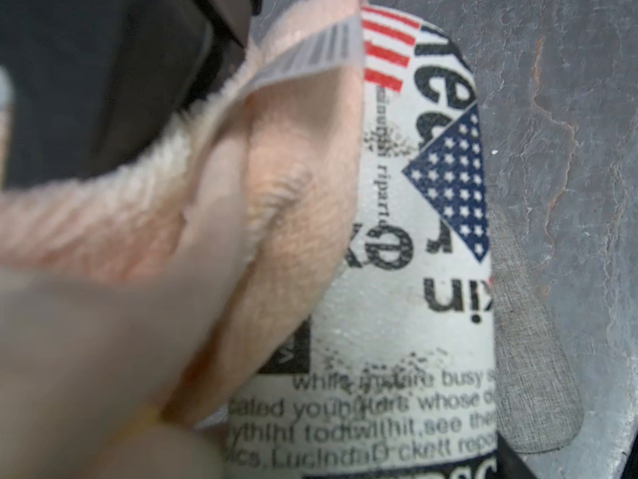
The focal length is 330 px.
Measured from the camera, is the spot at (401,219) farther than the spot at (499,200)?
Answer:
no
Measured from the camera, is the spot at (541,185) farther than the spot at (398,187)?
Answer:
yes
How far into the scene is the spot at (359,141), counting from the camera in cm? Number only.
Answer:
7.8
What's the distance between the spot at (359,141) and the spot at (401,219) in cm? Number only.
Answer:
2.0
What's the as-the-crow-flies distance from the spot at (400,128) to the spot at (499,200) in cm? Number only.
Answer:
22.3
How far from the spot at (541,185) is the spot at (357,322) in cm? Number only.
Answer:
26.1
